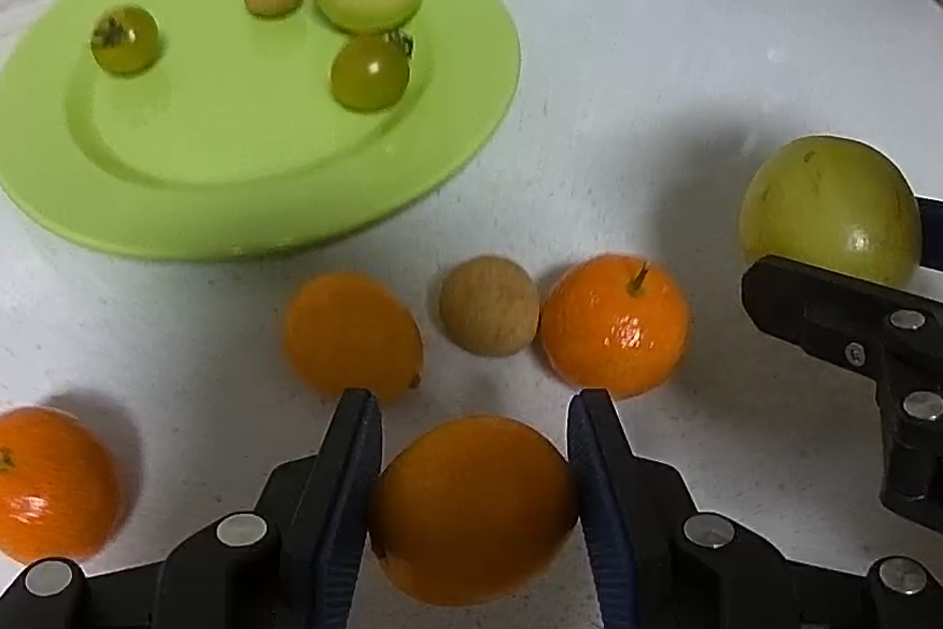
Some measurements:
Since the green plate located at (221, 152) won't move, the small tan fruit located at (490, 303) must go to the left in the image to meet it.
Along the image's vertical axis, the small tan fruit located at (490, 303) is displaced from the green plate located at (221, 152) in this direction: down.
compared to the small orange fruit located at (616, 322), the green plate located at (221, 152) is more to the left in this shot.
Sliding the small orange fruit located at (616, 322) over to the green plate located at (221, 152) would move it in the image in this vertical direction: up.
